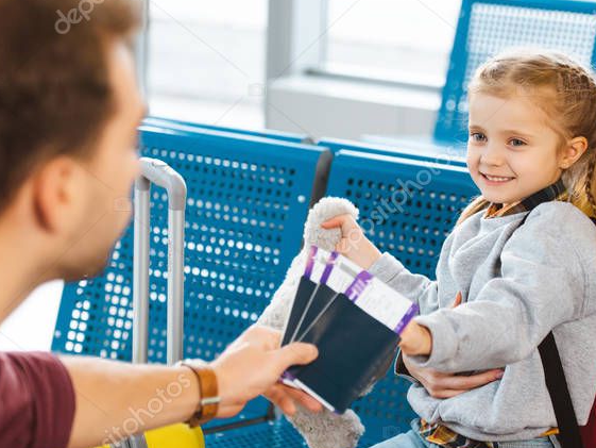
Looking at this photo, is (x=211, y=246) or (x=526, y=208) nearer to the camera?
(x=526, y=208)

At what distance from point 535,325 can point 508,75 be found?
436 mm

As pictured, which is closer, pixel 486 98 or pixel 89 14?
pixel 89 14

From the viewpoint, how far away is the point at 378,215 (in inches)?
103

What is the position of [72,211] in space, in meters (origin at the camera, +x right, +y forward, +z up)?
(-0.23, 1.24, 0.01)

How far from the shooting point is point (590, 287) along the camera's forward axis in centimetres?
191

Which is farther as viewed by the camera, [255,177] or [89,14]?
[255,177]

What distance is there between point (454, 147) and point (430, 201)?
158 centimetres

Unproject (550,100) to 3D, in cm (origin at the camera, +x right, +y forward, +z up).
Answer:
(42, 199, 20)

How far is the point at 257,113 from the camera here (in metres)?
7.60

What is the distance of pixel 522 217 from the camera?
2.00 metres

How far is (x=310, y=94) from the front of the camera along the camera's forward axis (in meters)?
6.58

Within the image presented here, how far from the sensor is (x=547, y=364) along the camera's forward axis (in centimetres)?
194

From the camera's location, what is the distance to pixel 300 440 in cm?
265

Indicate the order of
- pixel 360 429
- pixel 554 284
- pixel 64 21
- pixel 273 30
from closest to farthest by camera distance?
pixel 64 21
pixel 554 284
pixel 360 429
pixel 273 30

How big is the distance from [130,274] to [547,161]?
1.20 metres

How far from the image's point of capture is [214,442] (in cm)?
265

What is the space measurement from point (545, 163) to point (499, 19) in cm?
238

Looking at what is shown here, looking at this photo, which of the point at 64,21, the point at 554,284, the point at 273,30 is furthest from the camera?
the point at 273,30

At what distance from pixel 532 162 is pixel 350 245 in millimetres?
420

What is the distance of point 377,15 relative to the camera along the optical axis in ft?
22.2

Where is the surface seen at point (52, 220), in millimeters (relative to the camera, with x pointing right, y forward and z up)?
(-248, 1230, 3)

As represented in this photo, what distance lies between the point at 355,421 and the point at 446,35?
468 centimetres
